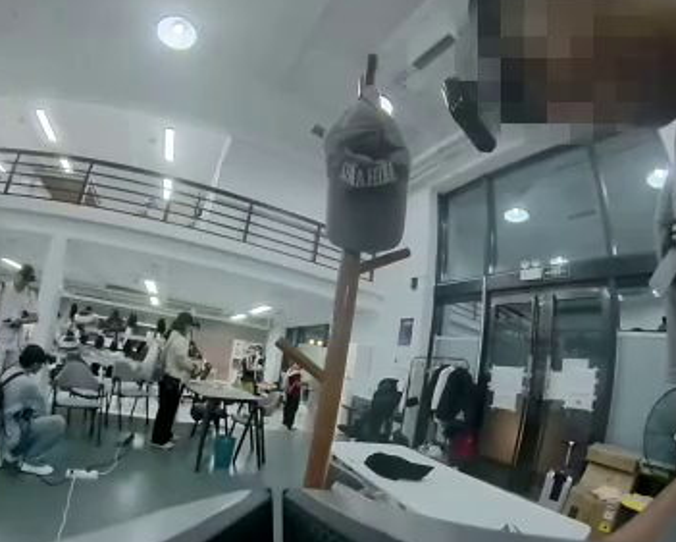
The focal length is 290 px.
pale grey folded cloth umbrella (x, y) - not in view
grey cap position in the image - (x=366, y=172)
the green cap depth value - not in frame
